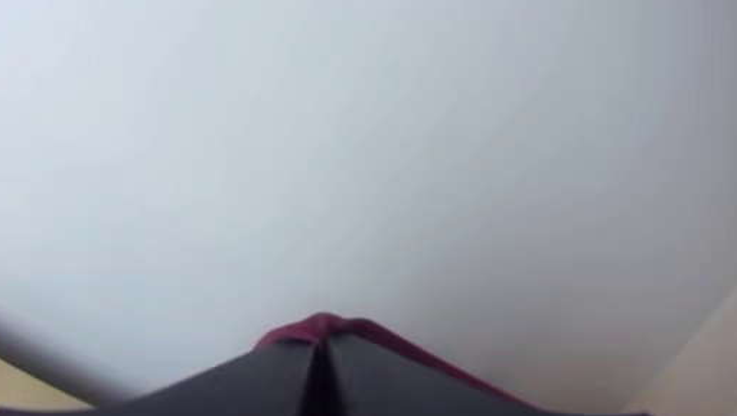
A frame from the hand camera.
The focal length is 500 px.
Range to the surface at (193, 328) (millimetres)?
The camera is 650 mm from the surface at (193, 328).
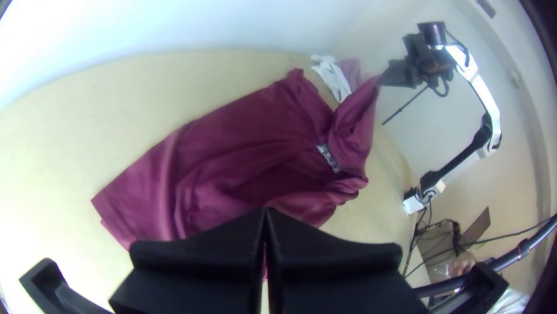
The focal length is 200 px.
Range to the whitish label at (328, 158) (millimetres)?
The camera is 419 mm from the whitish label at (328, 158).
